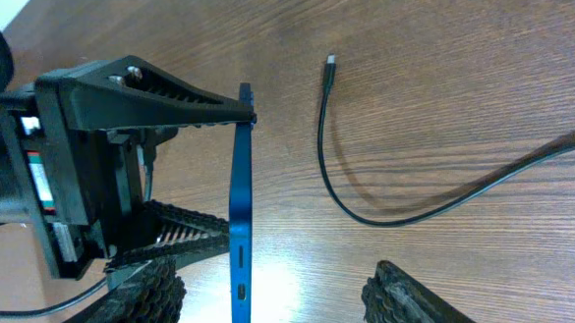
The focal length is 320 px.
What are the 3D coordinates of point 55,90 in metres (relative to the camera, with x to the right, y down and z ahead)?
(-0.091, -0.028, 0.120)

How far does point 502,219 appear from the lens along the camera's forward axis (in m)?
0.224

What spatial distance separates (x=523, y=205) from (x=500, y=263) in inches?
1.74

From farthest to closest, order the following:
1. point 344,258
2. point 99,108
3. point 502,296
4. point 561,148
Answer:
point 344,258 → point 502,296 → point 561,148 → point 99,108

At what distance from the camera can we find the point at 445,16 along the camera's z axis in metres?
0.228

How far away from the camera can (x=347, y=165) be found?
0.281 meters

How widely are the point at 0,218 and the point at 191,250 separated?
94 millimetres

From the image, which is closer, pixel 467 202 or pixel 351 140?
pixel 467 202

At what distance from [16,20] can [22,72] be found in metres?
0.109

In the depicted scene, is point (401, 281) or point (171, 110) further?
point (171, 110)

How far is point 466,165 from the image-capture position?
23.2 centimetres

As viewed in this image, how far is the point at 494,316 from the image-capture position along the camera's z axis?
0.234 meters

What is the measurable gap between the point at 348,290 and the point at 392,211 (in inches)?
3.46

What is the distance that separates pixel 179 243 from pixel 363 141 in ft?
0.547

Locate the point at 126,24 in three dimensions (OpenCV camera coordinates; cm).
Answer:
(-22.9, -19.5, 43.9)

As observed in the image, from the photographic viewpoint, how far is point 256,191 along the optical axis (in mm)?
341

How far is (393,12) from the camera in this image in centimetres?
24.7

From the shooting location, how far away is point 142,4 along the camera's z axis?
0.415 meters

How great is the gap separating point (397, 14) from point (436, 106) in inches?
3.04

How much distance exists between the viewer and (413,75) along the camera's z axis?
0.801ft

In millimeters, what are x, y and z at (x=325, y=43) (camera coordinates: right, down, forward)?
(33, -104, 280)

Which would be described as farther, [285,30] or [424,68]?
[285,30]

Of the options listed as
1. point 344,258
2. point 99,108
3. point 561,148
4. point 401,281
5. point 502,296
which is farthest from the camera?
point 344,258
